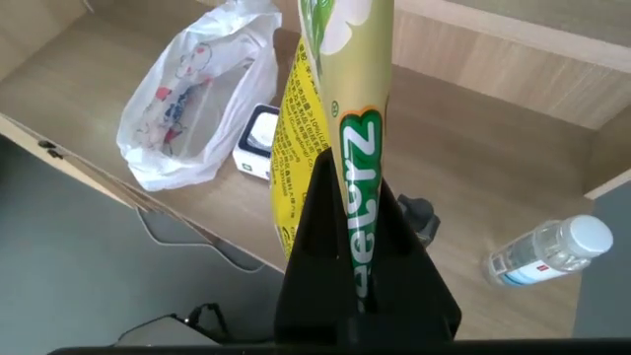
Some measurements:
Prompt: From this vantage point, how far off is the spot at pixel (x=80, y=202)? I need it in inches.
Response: 52.0 inches from the camera.

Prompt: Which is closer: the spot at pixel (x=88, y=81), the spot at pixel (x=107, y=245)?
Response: The spot at pixel (x=88, y=81) is in front.

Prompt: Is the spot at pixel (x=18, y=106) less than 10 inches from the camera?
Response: no

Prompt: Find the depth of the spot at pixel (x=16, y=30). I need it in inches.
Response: About 28.2 inches from the camera.

